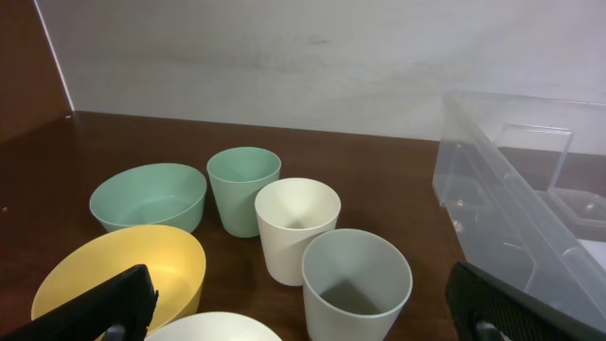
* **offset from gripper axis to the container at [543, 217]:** right by 14.2 cm and down by 3.1 cm
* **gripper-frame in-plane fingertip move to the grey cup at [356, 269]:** right by 4.5 cm and down by 11.7 cm
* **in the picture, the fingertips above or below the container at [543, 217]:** below
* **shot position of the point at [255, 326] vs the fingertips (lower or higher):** lower
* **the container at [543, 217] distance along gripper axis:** 7.9 cm
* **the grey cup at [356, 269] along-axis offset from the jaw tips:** 12.6 cm
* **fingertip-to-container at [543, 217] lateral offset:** right by 14.2 cm
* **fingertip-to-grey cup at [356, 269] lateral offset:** right by 4.5 cm
